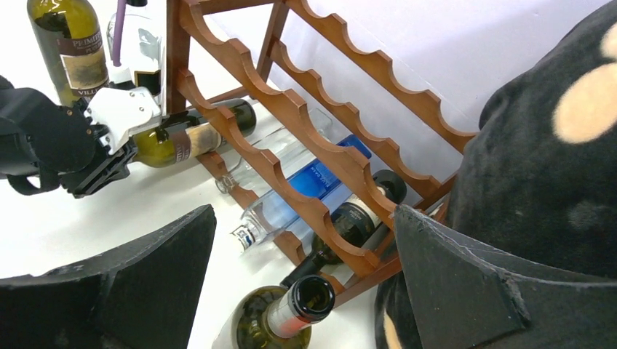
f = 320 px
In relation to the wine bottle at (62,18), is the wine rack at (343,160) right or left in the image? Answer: right
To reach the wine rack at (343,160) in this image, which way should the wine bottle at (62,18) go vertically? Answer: down
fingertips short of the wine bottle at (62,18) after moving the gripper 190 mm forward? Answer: yes
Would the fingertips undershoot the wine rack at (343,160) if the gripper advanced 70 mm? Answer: yes
